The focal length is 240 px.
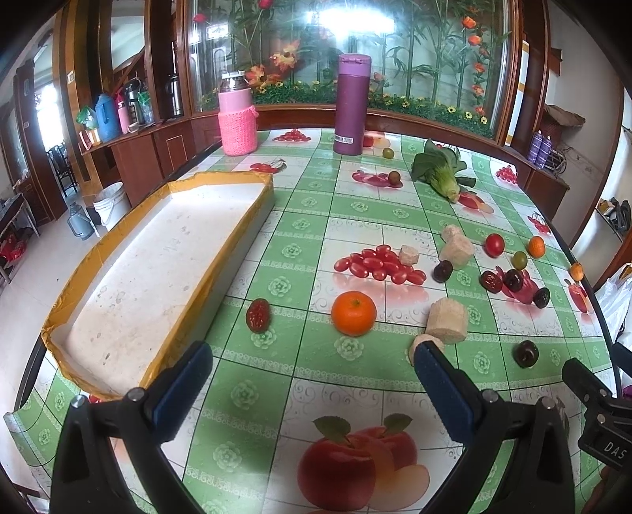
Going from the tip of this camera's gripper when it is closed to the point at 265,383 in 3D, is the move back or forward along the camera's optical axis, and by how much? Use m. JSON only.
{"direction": "forward", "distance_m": 0.030}

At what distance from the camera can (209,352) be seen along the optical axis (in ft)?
0.35

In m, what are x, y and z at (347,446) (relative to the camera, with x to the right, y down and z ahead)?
(0.023, 0.115, 0.129)

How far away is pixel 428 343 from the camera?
100 millimetres

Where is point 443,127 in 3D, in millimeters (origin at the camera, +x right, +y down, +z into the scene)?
(676, -747, 954)

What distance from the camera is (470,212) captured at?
0.33m

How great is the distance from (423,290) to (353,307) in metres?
0.09

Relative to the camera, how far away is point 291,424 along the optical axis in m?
0.14

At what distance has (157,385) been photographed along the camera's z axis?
6.8 cm

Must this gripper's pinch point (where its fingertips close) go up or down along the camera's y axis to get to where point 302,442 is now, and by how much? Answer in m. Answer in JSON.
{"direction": "down", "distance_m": 0.077}

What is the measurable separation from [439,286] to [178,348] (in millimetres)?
237

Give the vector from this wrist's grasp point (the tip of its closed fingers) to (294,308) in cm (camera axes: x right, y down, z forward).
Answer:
(-1.5, -0.3, 7.6)

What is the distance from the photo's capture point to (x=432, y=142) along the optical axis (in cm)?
33.6

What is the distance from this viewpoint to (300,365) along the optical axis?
0.563 feet

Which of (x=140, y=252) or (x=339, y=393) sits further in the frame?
(x=140, y=252)

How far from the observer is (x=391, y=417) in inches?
5.61

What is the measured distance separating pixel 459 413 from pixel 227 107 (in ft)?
1.74

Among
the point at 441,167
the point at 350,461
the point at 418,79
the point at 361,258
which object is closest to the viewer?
the point at 350,461

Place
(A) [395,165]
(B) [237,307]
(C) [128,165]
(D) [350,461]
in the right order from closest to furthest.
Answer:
1. (D) [350,461]
2. (B) [237,307]
3. (A) [395,165]
4. (C) [128,165]

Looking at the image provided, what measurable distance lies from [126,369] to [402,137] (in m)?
0.65

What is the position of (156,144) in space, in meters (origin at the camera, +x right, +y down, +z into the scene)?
(-0.901, -0.739, 1.041)

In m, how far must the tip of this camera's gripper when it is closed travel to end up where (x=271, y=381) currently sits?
0.06

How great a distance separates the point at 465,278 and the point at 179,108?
1.65 m

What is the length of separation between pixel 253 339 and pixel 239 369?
28 mm

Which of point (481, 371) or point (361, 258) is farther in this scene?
point (361, 258)

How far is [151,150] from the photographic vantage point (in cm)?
104.9
